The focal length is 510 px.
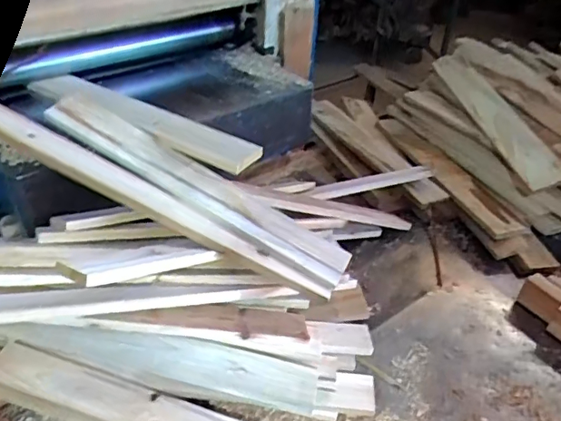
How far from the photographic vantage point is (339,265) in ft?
2.309

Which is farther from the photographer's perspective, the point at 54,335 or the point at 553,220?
the point at 553,220

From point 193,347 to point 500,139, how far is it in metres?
0.765

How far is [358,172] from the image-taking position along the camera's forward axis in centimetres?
112.5

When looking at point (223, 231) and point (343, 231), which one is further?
point (343, 231)

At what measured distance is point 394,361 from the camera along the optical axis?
765mm

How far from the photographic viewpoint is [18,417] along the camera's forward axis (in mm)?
671

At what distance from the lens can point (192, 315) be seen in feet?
2.167

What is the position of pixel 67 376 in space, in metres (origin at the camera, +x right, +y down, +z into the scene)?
(-0.278, 0.217, 0.663)

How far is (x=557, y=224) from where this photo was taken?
97.5 centimetres

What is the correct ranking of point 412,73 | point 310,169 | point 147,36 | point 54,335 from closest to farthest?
1. point 54,335
2. point 147,36
3. point 310,169
4. point 412,73

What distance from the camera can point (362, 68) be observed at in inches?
93.02

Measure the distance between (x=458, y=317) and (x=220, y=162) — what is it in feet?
1.522

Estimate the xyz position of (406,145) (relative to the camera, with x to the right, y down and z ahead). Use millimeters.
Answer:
(300, -155, 1213)

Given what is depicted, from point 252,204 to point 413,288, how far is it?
0.343m

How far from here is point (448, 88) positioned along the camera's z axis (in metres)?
1.231

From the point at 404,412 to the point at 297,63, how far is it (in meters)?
0.778

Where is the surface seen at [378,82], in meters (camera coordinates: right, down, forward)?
(0.477, -0.628, 2.487)

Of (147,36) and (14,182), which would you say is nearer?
(14,182)

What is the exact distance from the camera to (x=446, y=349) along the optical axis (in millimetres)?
782

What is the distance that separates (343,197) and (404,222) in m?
0.135

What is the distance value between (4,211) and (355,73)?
6.084ft

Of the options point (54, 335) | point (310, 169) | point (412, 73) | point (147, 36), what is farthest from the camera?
point (412, 73)
